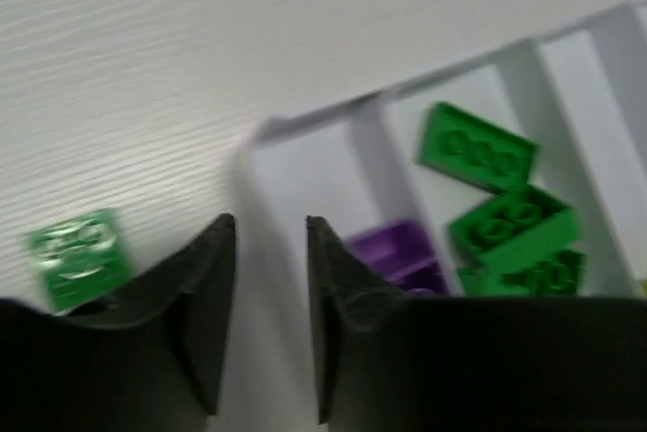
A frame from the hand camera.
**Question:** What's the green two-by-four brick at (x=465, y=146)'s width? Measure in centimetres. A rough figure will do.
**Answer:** Somewhere near 3 cm.

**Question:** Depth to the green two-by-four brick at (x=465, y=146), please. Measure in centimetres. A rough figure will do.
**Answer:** It's roughly 23 cm from the lens.

